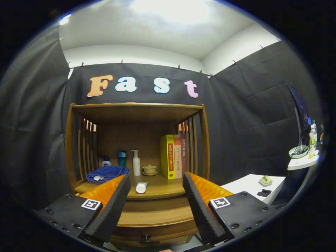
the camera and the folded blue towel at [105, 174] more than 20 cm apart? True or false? true
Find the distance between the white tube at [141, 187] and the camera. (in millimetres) 371 mm
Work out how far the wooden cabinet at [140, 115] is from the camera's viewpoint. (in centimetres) 56.9 cm
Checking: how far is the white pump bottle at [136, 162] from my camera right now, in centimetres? 66.1 cm
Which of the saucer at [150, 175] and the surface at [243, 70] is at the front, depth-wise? the saucer at [150, 175]
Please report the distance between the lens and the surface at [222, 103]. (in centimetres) 157.0 cm
